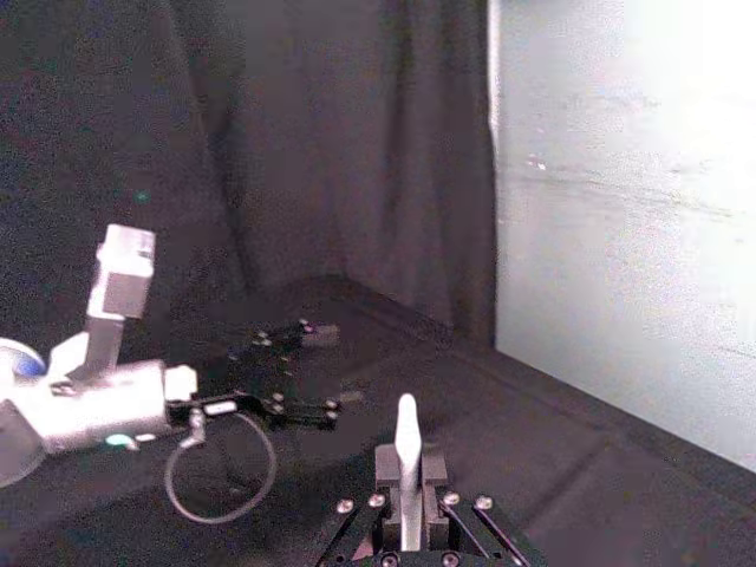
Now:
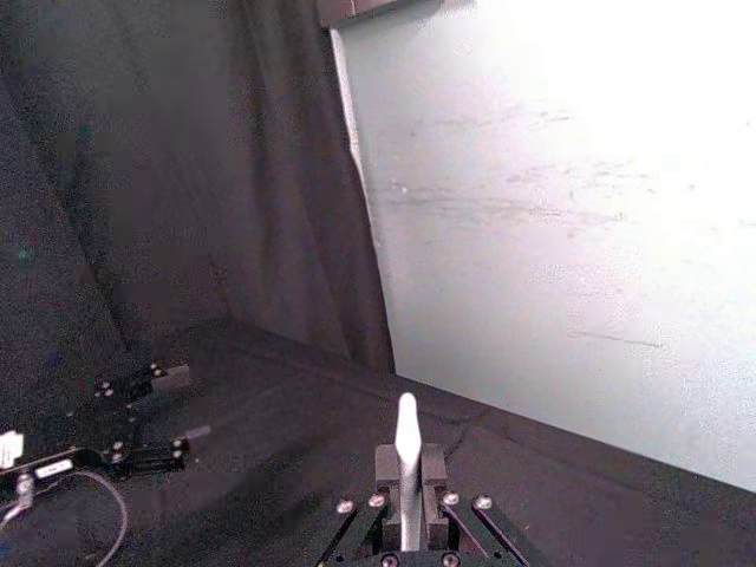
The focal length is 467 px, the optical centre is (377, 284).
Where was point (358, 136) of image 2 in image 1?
[500, 105]
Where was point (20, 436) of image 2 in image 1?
[194, 372]
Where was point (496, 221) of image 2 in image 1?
[646, 214]
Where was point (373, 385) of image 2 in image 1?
[501, 371]
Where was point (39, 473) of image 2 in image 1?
[208, 410]
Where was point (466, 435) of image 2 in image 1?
[607, 442]
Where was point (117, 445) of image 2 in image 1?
[278, 397]
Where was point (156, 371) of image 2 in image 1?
[306, 328]
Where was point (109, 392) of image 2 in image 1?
[266, 342]
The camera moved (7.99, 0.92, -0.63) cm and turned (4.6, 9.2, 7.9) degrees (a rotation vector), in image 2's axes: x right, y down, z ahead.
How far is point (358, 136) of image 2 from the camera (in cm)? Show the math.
In image 1: (500, 105)
Lens distortion: small
With the camera's turn undone = (500, 105) rotated by (-4.6, -9.2, -7.9) degrees = (399, 141)
Parallax in x = 399 - 358 = 41 px
Pixels from centre = 399 - 377 = 22 px
Depth = (focal length · move right - pixels from centre · move ahead) / parallax = (467 · 7.99 - 22 · (-0.63)) / 41 = (3731.33 - (-13.86)) / 41 = 3745.19 / 41 = 91.3 cm
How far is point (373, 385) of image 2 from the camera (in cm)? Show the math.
In image 1: (501, 371)
Lens distortion: small
With the camera's turn undone = (501, 371) rotated by (-4.6, -9.2, -7.9) degrees = (438, 394)
Parallax in x = 438 - 373 = 65 px
Pixels from centre = 438 - 377 = 61 px
Depth = (focal length · move right - pixels from centre · move ahead) / parallax = (467 · 7.99 - 61 · (-0.63)) / 65 = (3731.33 - (-38.43)) / 65 = 3769.76 / 65 = 58.0 cm
